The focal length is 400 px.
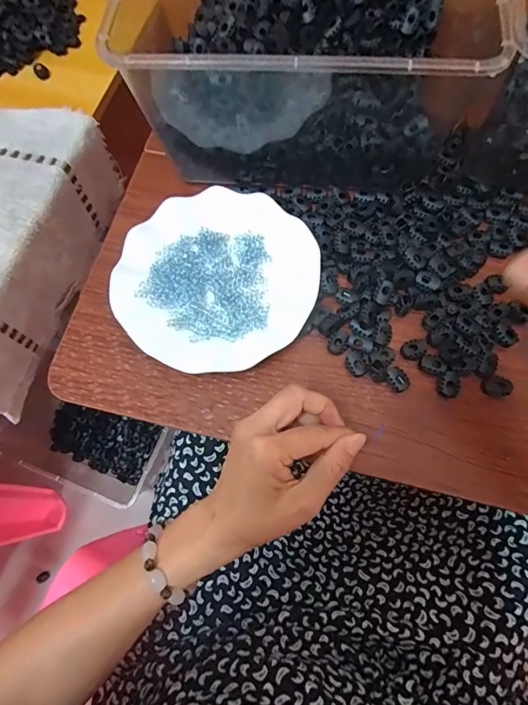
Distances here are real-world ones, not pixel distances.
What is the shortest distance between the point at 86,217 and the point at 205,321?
297 millimetres

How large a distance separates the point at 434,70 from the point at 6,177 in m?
0.474

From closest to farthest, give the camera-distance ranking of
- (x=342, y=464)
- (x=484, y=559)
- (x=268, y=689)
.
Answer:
1. (x=342, y=464)
2. (x=268, y=689)
3. (x=484, y=559)

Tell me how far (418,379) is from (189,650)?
1.068 feet

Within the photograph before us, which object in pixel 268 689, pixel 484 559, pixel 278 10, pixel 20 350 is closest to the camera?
pixel 268 689

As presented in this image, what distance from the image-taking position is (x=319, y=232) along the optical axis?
392 mm

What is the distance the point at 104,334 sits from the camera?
38.2 cm

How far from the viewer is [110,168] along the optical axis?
0.576 meters

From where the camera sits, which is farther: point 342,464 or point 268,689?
point 268,689

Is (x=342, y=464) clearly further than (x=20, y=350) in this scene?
No

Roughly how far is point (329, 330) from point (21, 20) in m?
0.588

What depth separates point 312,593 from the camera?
417 millimetres

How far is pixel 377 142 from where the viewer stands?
355 mm

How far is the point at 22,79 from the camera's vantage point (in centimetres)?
53.2

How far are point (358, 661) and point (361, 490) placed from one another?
0.199m

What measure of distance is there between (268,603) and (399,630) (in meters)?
0.130

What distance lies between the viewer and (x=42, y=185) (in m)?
0.469

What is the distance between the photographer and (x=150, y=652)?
0.377 meters

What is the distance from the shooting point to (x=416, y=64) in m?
0.272

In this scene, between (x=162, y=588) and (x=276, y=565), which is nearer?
(x=162, y=588)

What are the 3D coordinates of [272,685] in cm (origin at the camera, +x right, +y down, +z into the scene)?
(0.7, 27.8, 33.2)

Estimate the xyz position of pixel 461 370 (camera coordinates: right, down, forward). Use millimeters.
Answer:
(169, 15, 340)

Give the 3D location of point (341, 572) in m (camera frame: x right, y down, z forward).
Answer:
(0.086, 0.244, 0.441)
